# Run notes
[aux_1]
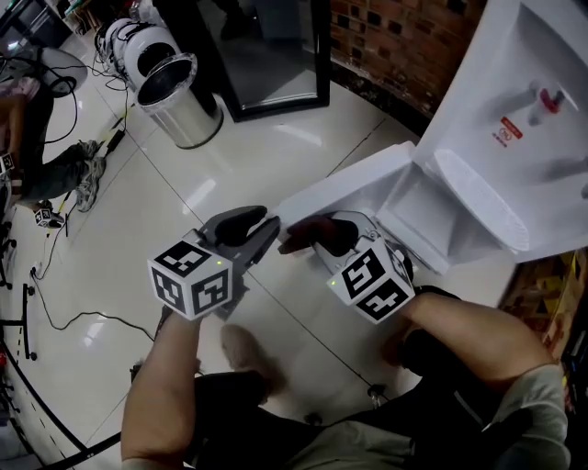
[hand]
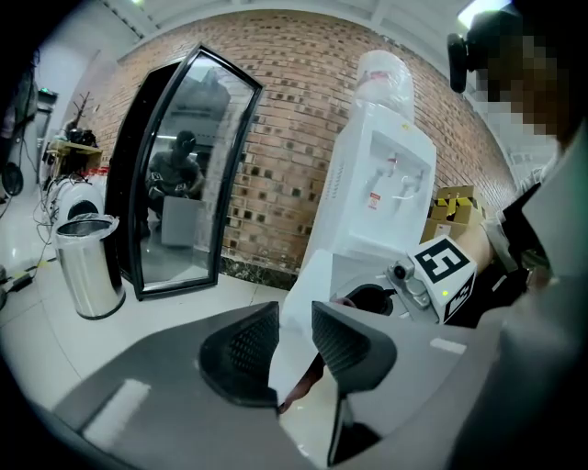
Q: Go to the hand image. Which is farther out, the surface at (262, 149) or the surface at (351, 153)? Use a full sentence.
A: Of the two, the surface at (262, 149) and the surface at (351, 153), the farther is the surface at (262, 149).
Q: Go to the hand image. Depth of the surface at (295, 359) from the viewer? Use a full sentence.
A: As far as I can tell, the surface at (295, 359) is 15.1 in from the camera.
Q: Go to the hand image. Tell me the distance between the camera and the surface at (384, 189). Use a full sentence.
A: From the lens, the surface at (384, 189) is about 13.7 in away.
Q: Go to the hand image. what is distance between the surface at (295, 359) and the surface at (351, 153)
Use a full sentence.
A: Between the surface at (295, 359) and the surface at (351, 153), the distance is 26.8 in.
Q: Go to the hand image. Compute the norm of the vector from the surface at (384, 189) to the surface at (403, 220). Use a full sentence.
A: Going straight from the surface at (384, 189) to the surface at (403, 220) covers 4.7 in.
